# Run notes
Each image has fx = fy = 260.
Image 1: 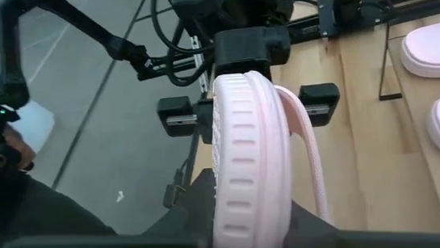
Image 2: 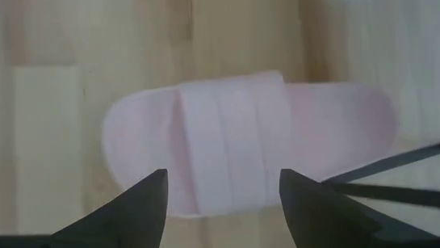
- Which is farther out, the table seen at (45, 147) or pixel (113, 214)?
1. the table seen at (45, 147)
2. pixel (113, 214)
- 1
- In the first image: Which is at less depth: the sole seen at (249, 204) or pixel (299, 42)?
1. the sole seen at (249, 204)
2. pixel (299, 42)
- 1
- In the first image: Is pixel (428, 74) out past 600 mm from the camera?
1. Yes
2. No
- 2
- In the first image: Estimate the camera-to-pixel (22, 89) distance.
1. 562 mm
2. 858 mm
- 1
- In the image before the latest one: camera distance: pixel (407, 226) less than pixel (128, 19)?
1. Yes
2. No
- 1
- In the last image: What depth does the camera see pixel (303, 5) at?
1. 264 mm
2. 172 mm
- 1
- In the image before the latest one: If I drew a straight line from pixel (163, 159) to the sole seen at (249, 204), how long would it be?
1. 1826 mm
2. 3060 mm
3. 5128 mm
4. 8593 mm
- 1
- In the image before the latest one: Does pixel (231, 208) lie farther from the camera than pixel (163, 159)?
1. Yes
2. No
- 2
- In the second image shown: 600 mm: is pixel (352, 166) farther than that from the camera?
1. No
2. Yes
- 1
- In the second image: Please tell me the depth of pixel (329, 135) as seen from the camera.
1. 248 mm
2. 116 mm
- 1
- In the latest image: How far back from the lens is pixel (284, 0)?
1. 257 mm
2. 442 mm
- 1
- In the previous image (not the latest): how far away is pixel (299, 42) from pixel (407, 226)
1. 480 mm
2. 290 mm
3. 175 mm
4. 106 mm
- 1
